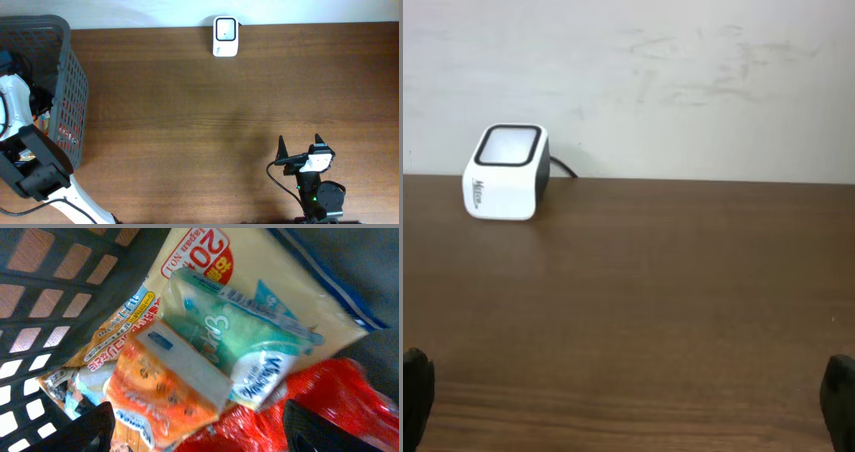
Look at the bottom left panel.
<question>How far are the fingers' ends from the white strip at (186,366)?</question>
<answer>I'd put it at 23 millimetres.</answer>
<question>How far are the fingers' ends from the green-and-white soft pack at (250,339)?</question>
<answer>I'd put it at 41 millimetres.</answer>
